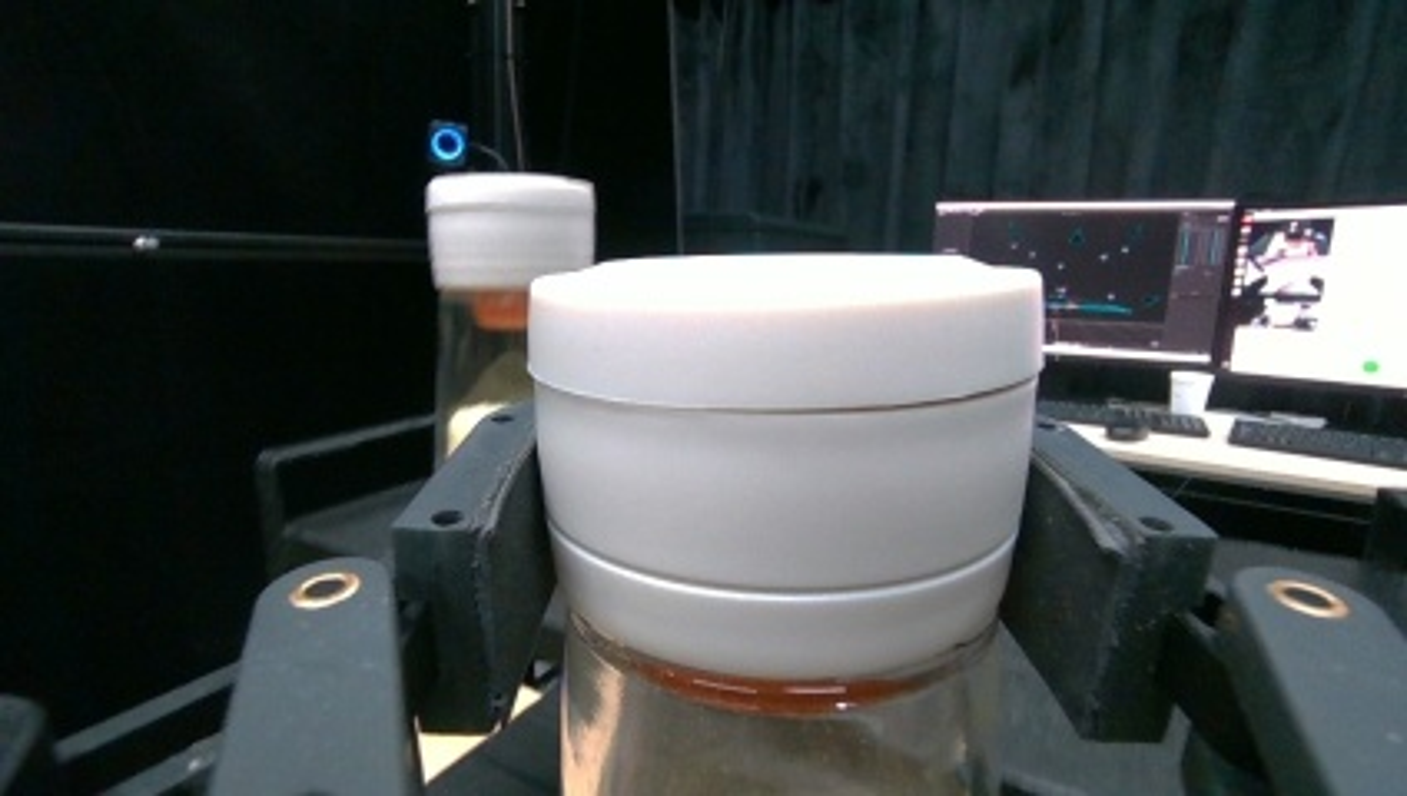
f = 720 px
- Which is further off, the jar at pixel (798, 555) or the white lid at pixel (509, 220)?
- The white lid.
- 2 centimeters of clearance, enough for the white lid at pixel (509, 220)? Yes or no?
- No.
